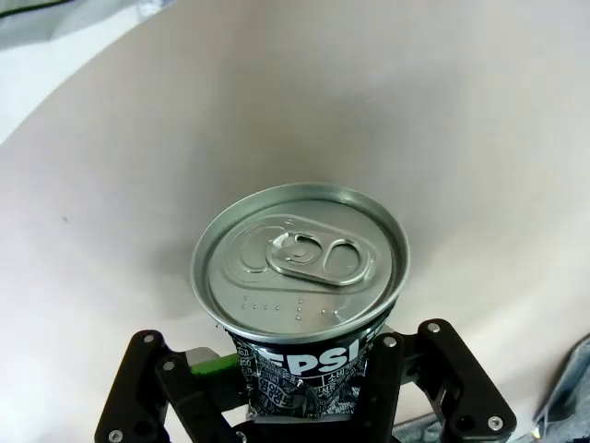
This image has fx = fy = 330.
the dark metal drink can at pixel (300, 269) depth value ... 9 cm
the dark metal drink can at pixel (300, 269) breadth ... 6 cm
